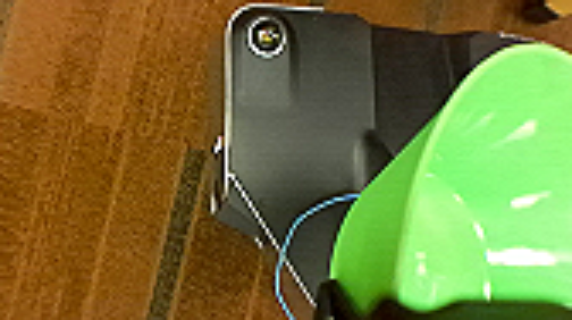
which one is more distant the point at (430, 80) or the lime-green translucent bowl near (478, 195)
The point at (430, 80).

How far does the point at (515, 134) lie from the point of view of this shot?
16.6 cm.

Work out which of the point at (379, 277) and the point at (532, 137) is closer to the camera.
The point at (379, 277).

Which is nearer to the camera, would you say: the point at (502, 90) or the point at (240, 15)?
The point at (502, 90).

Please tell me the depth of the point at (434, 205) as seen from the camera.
18.1 cm.

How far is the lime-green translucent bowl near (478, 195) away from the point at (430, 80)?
41.8 cm.

